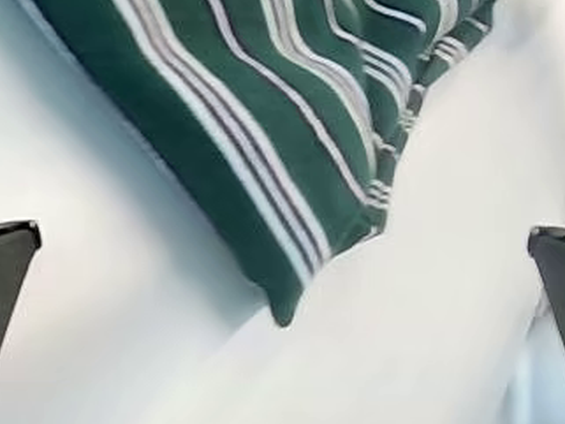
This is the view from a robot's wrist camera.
1. Depth estimate for the surface at (440, 358), please. Roughly is fine.
Roughly 218 mm from the viewpoint.
2. Of the two, the surface at (410, 307) and the surface at (23, 106), which is closest to the camera?
The surface at (23, 106), I think.
3. How much more distant than the surface at (377, 169) is the surface at (444, 51)? Roughly is fine.
Around 43 mm deeper.
4. Checking: how far is the surface at (444, 51) from the surface at (330, 6)? Roughly is fine.
Estimated: 84 mm.
5. how far between the surface at (410, 307) and the surface at (23, 106)
Roughly is fine.
Roughly 154 mm in a straight line.
